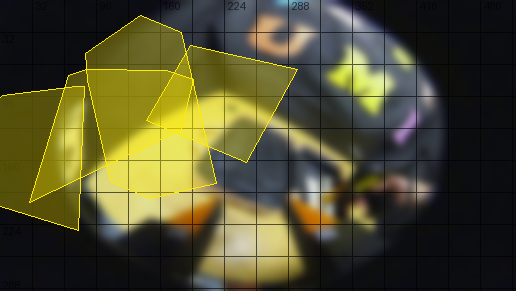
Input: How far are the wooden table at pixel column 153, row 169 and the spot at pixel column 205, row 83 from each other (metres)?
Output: 0.589 m
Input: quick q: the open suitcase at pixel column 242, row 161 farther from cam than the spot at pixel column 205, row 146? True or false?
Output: True
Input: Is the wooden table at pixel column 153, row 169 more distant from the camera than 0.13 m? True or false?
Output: True
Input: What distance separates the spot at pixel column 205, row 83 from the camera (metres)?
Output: 0.574 m
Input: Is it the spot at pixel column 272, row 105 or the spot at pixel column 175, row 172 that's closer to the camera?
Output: The spot at pixel column 175, row 172
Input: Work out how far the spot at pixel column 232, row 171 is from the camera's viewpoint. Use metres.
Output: 0.245 m
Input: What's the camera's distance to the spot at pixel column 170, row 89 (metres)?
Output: 0.475 m
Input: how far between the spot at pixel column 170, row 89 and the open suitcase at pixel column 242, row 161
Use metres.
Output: 0.584 m
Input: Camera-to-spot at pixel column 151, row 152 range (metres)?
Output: 0.217 m
